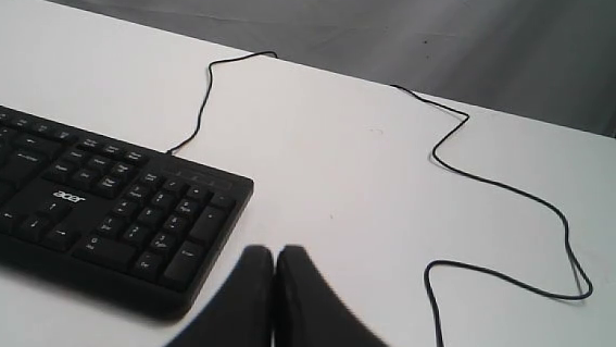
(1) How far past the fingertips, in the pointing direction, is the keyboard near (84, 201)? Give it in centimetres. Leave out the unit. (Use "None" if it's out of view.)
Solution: 24.1
